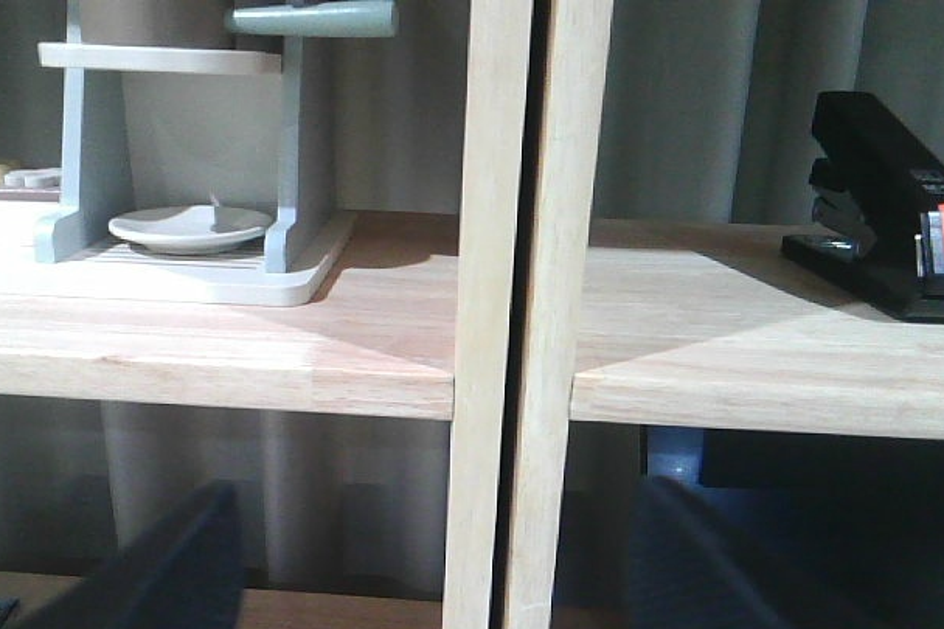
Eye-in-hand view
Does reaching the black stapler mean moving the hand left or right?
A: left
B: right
B

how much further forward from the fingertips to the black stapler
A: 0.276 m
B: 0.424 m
A

